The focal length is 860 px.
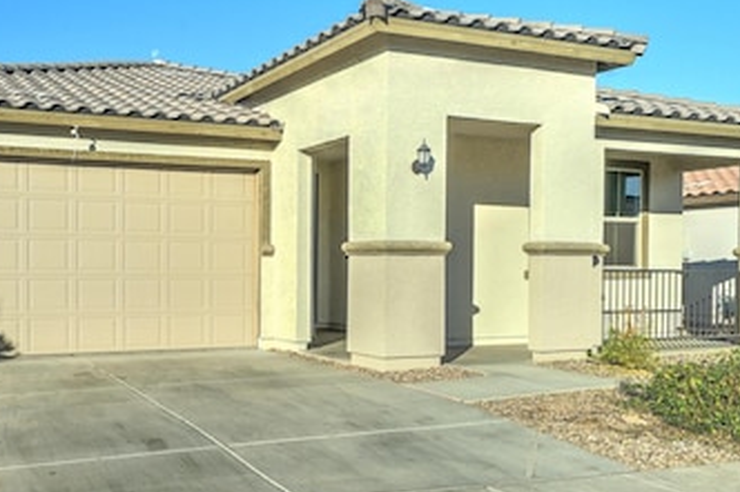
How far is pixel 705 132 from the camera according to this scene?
14.4 meters

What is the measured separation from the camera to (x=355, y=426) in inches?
307

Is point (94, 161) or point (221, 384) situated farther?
point (94, 161)

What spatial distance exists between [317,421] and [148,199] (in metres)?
5.64

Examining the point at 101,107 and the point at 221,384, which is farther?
the point at 101,107

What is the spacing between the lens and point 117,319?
12.0m

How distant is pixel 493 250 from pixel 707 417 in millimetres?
6155

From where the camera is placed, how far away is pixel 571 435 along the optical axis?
7.89 m

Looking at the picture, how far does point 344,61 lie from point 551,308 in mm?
4384

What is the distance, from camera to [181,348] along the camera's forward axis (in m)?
12.5

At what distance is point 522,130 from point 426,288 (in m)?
2.99

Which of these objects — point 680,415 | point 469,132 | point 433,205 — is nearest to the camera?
point 680,415

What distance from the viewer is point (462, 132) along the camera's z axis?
42.5 ft

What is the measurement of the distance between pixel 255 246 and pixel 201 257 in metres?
0.89

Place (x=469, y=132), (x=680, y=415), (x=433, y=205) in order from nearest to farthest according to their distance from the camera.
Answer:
(x=680, y=415), (x=433, y=205), (x=469, y=132)

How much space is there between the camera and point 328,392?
9.23 metres

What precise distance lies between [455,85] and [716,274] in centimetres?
774

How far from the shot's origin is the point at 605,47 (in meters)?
12.1

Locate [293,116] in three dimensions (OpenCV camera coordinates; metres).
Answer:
(-1.15, -1.92, 12.67)

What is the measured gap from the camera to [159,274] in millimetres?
12304

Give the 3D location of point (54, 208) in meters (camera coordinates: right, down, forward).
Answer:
(-4.41, -0.53, 11.55)

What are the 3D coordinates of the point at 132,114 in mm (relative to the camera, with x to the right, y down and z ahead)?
(-3349, -1862, 11768)

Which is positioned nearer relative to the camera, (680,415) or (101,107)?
(680,415)
